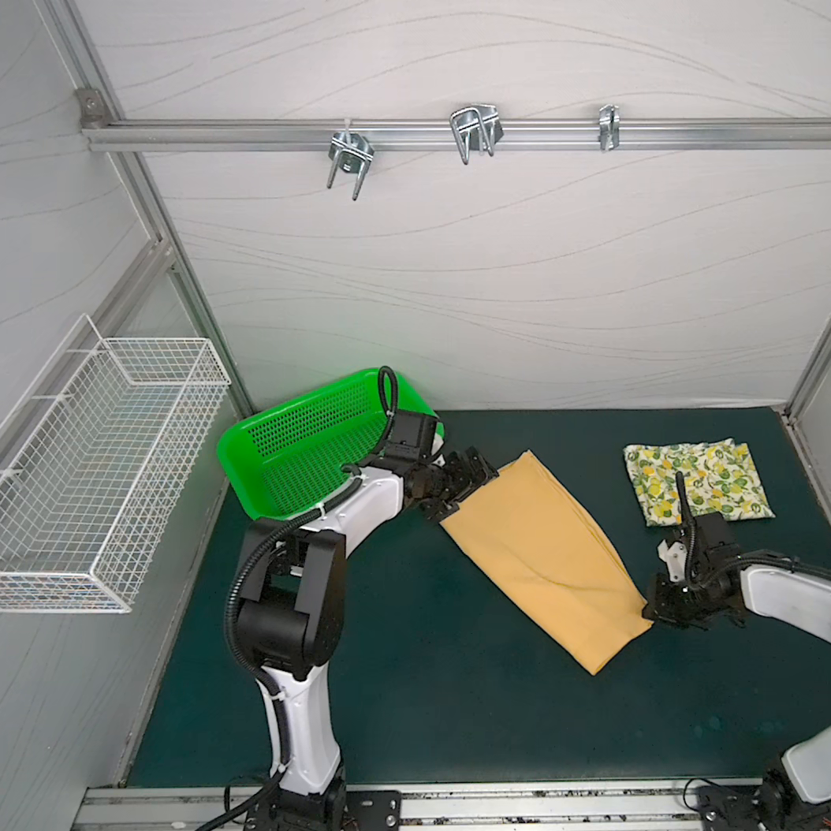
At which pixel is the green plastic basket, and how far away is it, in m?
(287, 460), 1.143 m
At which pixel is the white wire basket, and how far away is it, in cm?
(108, 444), 75.6 cm
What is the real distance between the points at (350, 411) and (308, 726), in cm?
72.0
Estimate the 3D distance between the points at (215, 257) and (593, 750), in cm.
99.9
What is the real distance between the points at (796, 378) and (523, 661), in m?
0.834
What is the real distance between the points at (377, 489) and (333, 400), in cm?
55.6
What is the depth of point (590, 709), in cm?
85.6
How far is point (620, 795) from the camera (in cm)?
78.5
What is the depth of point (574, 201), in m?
0.912
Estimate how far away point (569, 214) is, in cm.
93.1
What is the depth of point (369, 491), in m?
0.661
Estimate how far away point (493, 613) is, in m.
0.947
